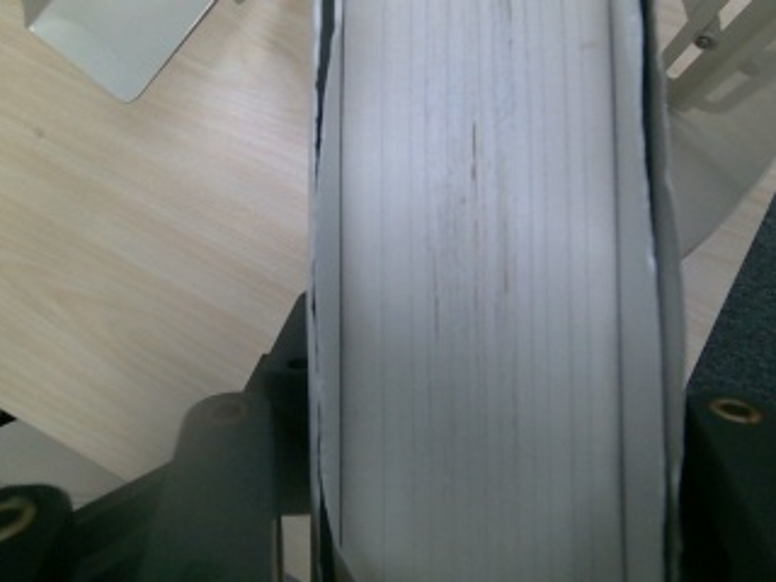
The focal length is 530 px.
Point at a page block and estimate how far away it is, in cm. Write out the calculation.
Position in the image: (481, 292)
Edges: (309, 291), (680, 291)
Span in the image = 680 − 309 = 371 px
Physical span ≈ 4.7 cm
Distance = focal length × physical span ÷ span in the image = 530 × 4.7 ÷ 371 = 6.7 cm
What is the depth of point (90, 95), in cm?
31.3
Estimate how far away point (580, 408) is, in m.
0.065
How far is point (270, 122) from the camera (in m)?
0.304
